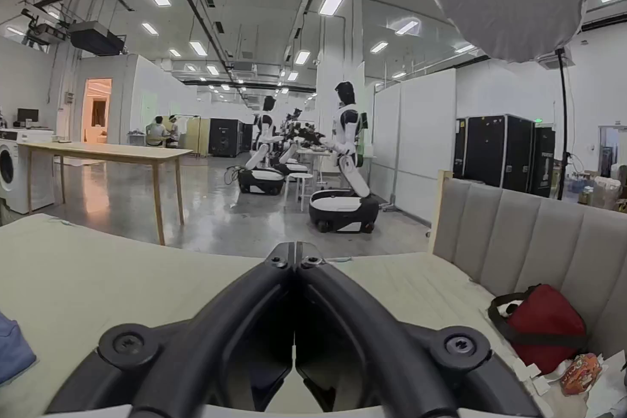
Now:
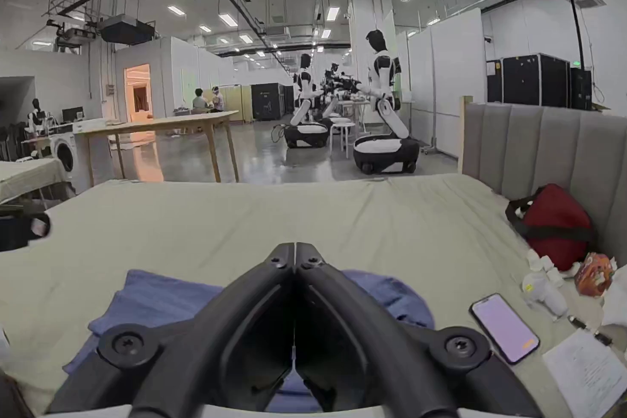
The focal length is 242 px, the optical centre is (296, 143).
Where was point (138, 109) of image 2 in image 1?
[94, 123]
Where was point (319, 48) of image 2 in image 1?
[283, 90]
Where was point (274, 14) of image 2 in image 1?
[244, 49]
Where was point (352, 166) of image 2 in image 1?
[307, 222]
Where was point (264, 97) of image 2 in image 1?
[222, 132]
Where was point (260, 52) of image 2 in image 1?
[224, 86]
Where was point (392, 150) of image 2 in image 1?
[351, 209]
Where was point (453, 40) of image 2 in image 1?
[423, 99]
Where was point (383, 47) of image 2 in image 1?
[351, 100]
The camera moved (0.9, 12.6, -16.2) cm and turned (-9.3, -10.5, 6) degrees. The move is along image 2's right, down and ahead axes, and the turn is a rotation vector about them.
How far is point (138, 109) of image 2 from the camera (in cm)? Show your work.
Match in image 1: (94, 123)
Lens distortion: too large to triangulate
Estimated depth: about 692.1 cm
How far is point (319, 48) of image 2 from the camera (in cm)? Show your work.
Match in image 1: (283, 90)
Lens distortion: small
Corrected for the turn = (283, 90) rotated by (9.3, 10.5, -6) degrees = (320, 46)
Disparity in y = 46 - 48 = -2 px, too small to triangulate
Estimated depth: about 808.3 cm
